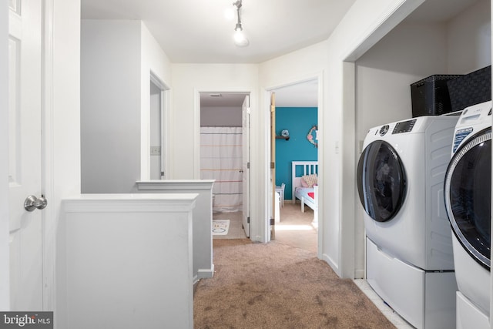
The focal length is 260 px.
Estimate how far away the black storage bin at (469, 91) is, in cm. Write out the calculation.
Edges: (449, 95), (491, 81)
True size: about 28.1 cm
Size in the image = sqrt((491 - 449)^2 + (95 - 81)^2) = 44 px
Distance = focal length * true size / size in the image = 260 * 28.1 / 44 = 166.0 cm
